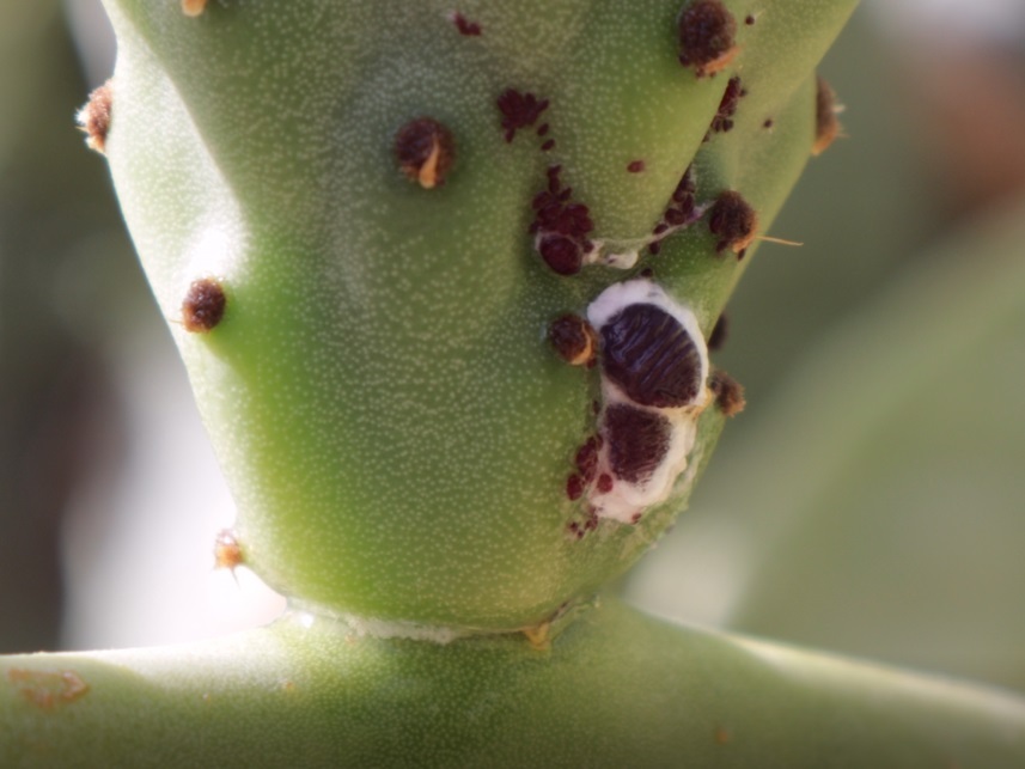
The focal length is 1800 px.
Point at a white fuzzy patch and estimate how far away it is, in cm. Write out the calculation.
Position in the image: (678, 417)
Opposite edges: (635, 520), (650, 281)
Span in the image = sqrt((650 - 635)**2 + (520 - 281)**2) = 239 px
True span ~ 1.0 cm
Distance from the camera = focal length * true span / span in the image = 1800 * 1.0 / 239 = 7.5 cm
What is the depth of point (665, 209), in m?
0.08
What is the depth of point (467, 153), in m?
0.07
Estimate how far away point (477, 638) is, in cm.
8.0
